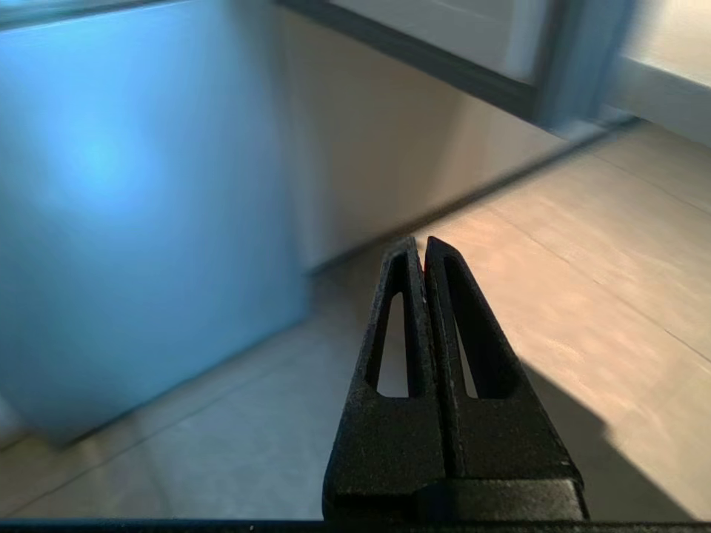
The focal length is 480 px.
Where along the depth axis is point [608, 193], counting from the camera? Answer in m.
The camera is 1.682 m from point [608, 193].

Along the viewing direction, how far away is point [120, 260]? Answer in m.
Roughly 0.844 m from the viewpoint.

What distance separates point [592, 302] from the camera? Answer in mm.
Estimated at 1315 mm.

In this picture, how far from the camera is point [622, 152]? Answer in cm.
It's roughly 188.8 cm from the lens.

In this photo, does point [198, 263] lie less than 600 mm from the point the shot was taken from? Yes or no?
No

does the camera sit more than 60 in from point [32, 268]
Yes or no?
No

